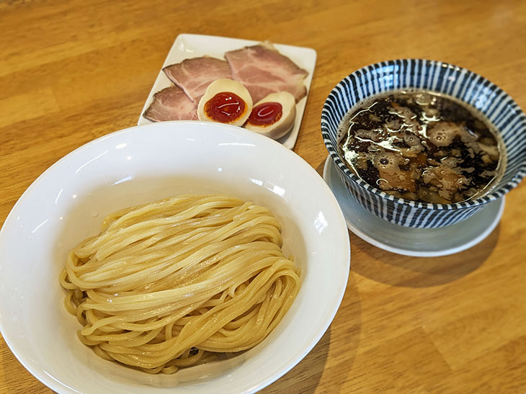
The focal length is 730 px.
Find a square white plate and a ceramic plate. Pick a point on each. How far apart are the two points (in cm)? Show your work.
Square white plate: at (218, 51), depth ≈ 71.2 cm
Ceramic plate: at (410, 235), depth ≈ 58.8 cm
Difference across the image ≈ 23.7 cm
Depth difference = 71.2 - 58.8 = 12.4 cm
Straight-line distance = sqrt(difference across the image^2 + depth difference^2) = sqrt(23.7^2 + 12.4^2) = 26.7 cm
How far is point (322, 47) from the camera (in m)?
0.736
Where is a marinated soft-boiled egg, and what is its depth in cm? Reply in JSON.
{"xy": [225, 103], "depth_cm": 63.2}
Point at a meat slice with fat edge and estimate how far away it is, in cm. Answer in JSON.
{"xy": [266, 71], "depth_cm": 68.5}
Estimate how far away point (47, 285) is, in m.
0.515
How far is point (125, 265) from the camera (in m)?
0.522
